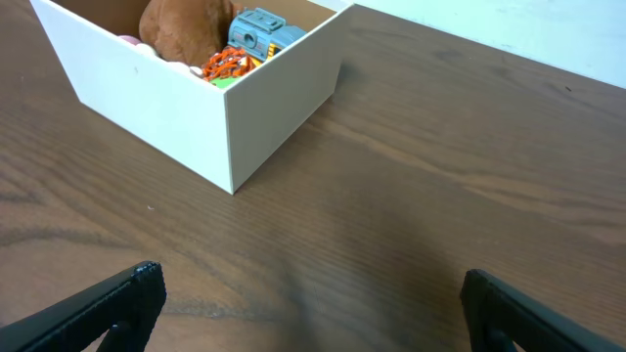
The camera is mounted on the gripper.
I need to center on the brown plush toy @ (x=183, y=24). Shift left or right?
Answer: Left
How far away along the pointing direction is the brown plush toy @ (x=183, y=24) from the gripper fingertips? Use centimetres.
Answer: Approximately 24.7 cm
